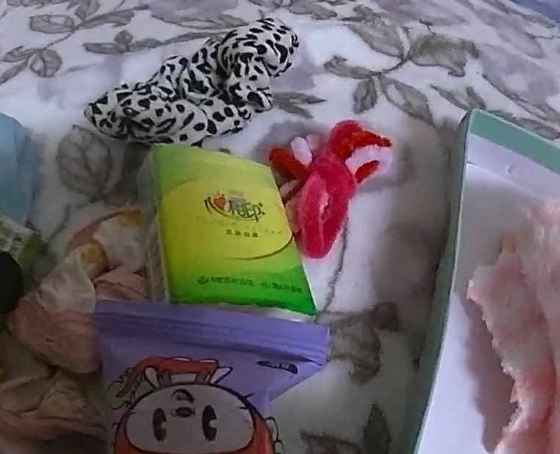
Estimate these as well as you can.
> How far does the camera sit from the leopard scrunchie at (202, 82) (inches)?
About 7.3 in.
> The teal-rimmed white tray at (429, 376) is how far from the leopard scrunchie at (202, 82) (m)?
They're about 0.143 m apart.
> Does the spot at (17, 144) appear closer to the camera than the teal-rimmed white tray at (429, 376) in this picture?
No
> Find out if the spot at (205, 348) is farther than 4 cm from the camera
Yes
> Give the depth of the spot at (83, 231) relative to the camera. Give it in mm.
Around 149 mm.
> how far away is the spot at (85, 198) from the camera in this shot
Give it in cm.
18.1 cm or so.
